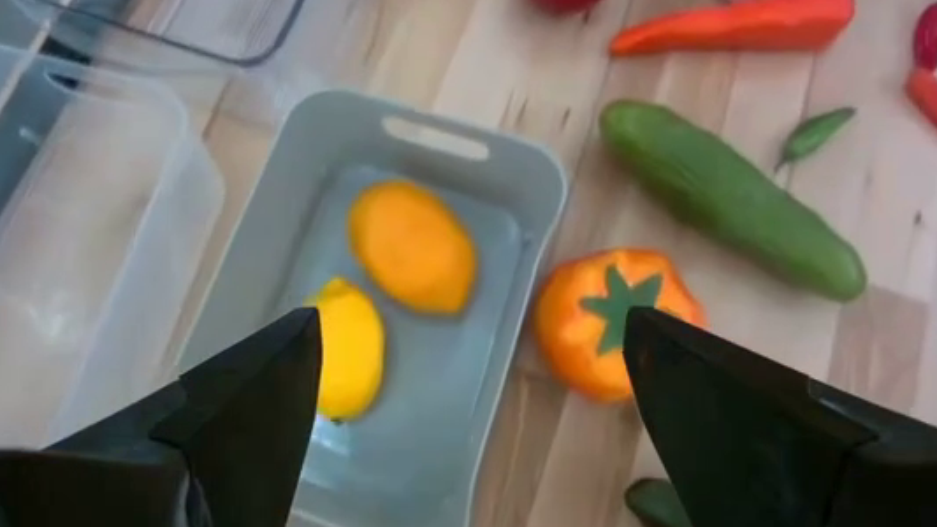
If the yellow lemon at pixel (345,346) is the target, is a leftward correction in the camera view the wrong move?
No
Suppose someone nudged the yellow lemon at pixel (345,346) farther from the gripper. In the camera's view, would it shift right or left?
Left
